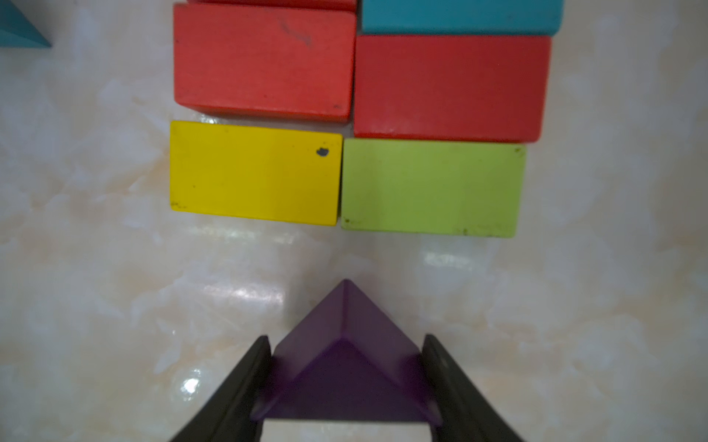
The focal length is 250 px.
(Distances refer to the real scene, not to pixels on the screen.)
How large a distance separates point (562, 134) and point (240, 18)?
12.2 cm

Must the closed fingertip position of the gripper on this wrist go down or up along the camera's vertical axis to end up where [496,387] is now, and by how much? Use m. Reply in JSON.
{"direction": "down", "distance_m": 0.022}

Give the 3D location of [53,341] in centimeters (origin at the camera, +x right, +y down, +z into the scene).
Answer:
(-13.8, 5.7, 11.6)

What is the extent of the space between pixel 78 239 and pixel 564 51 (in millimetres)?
210

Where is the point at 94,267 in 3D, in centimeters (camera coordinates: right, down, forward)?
(-11.2, 2.3, 11.0)

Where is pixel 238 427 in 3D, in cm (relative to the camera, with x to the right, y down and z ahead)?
(-3.1, 5.9, 7.2)

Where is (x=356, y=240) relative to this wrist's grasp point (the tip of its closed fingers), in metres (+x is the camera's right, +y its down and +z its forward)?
(0.004, -0.040, 0.009)

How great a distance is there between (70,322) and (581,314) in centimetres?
22.7

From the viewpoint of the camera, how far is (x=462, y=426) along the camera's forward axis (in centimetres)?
6.7

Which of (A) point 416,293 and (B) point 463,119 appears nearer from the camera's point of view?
(B) point 463,119

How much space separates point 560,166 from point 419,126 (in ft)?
0.20

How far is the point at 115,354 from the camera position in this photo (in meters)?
0.12

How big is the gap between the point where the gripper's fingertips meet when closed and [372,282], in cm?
2.7

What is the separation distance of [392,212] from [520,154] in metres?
0.05

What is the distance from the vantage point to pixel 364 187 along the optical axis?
86 millimetres

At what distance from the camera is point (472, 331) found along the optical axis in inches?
4.22

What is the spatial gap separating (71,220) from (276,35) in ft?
0.38

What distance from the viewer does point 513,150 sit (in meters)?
0.08

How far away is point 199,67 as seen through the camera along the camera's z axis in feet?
0.27

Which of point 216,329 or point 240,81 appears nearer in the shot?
point 240,81

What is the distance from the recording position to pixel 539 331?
106mm

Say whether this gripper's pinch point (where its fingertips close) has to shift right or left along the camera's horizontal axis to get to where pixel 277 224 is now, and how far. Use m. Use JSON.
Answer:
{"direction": "left", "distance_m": 0.029}

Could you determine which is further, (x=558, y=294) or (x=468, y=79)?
(x=558, y=294)

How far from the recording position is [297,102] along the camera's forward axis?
0.273 feet

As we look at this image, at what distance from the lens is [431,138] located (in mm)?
84
